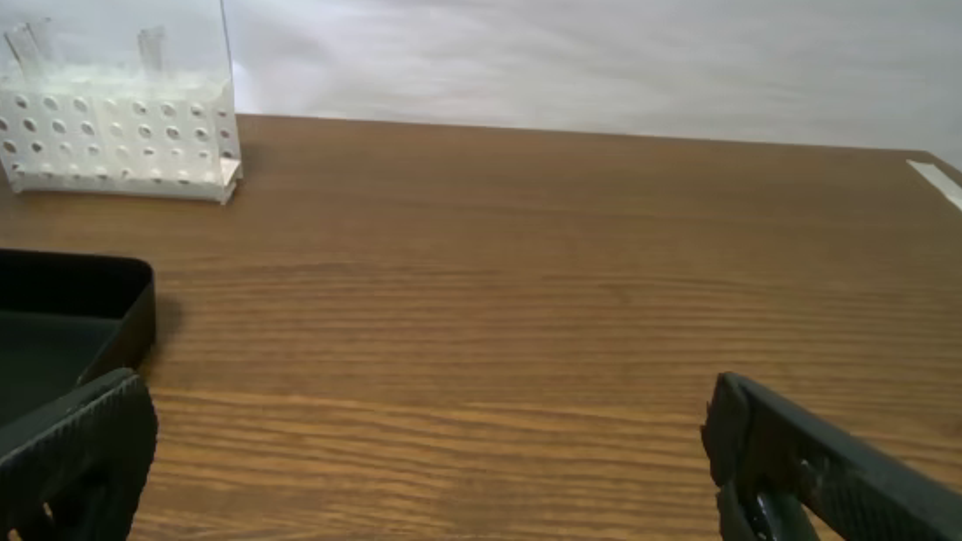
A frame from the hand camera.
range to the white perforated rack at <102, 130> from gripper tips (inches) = 17.5
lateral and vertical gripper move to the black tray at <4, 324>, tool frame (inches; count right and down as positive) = -10.2, 5.4
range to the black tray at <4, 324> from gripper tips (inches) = 13.8
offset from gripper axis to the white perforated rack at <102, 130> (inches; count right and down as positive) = -10.3, 2.7
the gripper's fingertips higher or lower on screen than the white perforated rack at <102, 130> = lower
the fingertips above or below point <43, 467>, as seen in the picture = above
